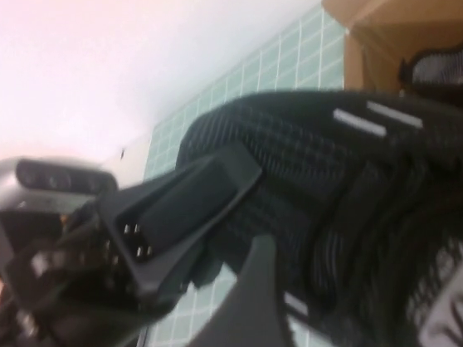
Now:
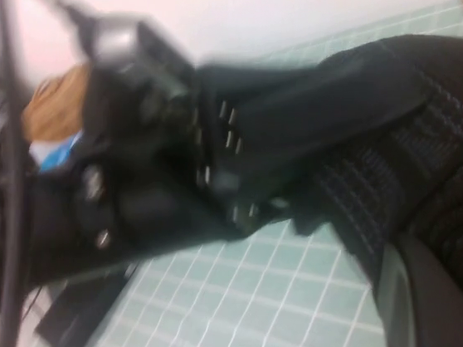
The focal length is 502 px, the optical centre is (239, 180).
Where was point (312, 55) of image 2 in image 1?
[233, 83]
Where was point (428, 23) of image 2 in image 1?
[319, 22]
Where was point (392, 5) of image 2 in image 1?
[283, 18]
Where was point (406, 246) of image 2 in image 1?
on the gripper
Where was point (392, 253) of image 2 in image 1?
on the gripper
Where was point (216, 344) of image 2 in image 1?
out of view
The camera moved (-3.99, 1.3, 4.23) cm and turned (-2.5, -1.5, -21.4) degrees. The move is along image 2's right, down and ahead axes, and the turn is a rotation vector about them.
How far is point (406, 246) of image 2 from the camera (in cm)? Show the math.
Match in image 1: it moves with the camera, so can't triangulate
Depth: about 10.7 cm
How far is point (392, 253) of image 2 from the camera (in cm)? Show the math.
Match in image 1: it moves with the camera, so can't triangulate
Depth: about 10.5 cm
